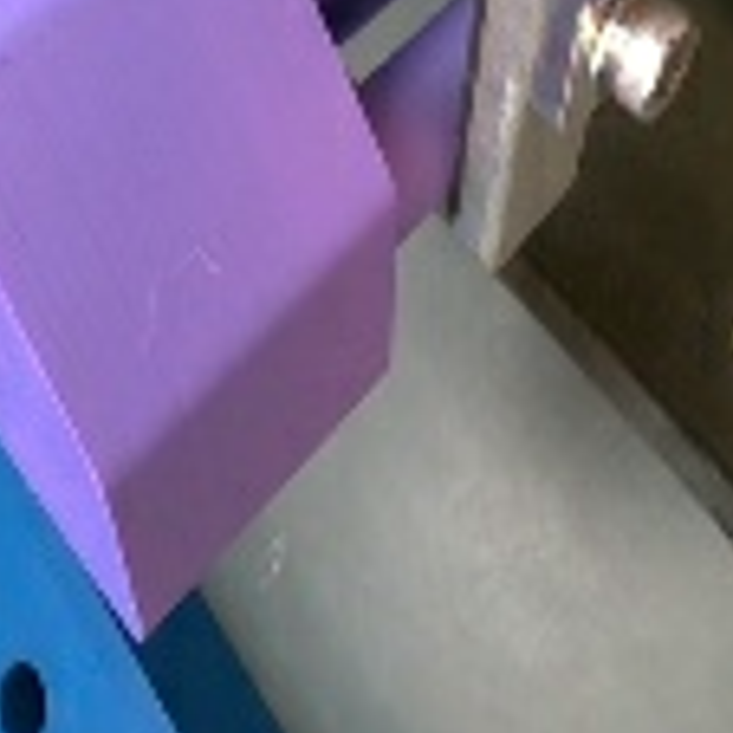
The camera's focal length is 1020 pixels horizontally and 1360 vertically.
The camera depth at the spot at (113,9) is 4.2 in.
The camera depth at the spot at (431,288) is 12.3 in.
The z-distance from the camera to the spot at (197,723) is 11.4 in.
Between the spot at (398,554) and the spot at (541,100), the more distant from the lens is the spot at (398,554).
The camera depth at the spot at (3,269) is 3.9 in.
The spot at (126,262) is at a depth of 4.2 in.
